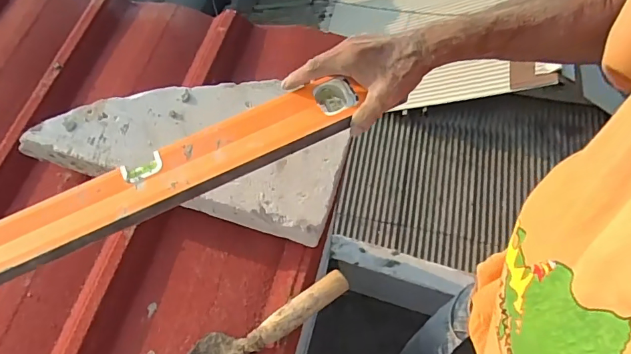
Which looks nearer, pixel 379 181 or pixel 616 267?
pixel 616 267

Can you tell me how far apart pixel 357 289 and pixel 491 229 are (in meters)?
0.417

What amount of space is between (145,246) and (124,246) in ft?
0.099

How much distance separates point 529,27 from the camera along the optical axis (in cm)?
42.4

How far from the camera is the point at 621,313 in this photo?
0.232m

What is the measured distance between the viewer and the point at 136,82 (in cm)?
77.9

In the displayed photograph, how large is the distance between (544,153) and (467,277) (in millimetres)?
369

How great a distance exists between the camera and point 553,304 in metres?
0.278

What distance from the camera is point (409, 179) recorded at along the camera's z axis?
116.1cm

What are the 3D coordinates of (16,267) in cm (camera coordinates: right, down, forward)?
(-29.9, 9.0, 41.1)

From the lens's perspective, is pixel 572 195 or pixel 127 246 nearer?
pixel 572 195

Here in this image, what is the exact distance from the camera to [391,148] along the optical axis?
112.4 cm

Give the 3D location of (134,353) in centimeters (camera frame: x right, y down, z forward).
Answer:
(-24.2, 23.5, 56.0)

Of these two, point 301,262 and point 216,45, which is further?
point 216,45

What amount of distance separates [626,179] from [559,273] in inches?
2.70

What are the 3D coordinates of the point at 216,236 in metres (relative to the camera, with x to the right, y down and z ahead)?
(-0.145, 0.085, 0.617)

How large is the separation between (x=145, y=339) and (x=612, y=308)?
0.527m

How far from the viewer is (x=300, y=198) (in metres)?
0.561

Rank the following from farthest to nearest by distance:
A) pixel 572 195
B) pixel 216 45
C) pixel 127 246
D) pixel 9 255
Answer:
pixel 216 45 > pixel 127 246 > pixel 9 255 > pixel 572 195

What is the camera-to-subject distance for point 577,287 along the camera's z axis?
10.31 inches

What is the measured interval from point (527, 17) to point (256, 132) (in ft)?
0.917

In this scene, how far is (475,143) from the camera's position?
113.3 centimetres

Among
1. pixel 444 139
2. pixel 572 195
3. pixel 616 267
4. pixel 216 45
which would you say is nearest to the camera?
pixel 616 267
